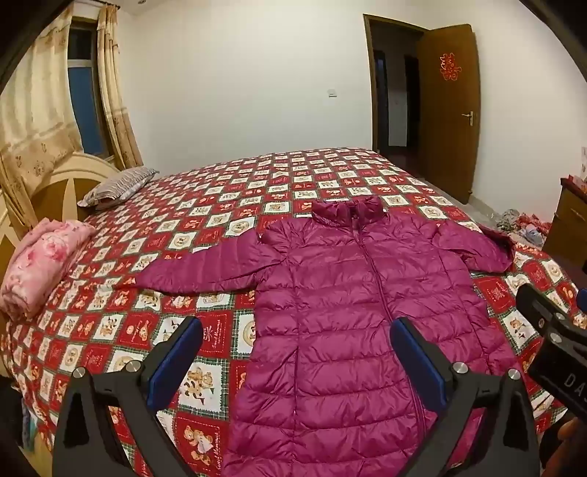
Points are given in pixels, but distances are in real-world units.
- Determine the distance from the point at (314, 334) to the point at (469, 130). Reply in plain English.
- Straight-line distance, the point at (314, 334) to the point at (469, 130): 242.7 centimeters.
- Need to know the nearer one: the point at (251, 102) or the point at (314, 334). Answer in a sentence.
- Between the point at (251, 102) and the point at (314, 334), the one closer to the camera is the point at (314, 334).
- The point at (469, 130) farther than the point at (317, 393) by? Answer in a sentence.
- Depth-wise, the point at (469, 130) exceeds the point at (317, 393) by 131.8 centimeters.
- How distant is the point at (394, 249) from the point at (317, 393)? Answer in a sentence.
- Taking depth into account, the point at (317, 393) and the point at (394, 249) are 20.0 centimeters apart.
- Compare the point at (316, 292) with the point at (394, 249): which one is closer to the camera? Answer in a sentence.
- In this photo, of the point at (316, 292) and the point at (394, 249), the one closer to the camera is the point at (316, 292).
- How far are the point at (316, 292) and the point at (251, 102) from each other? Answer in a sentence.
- The direct distance between the point at (316, 292) and the point at (251, 102) works out to 212.0 centimeters.
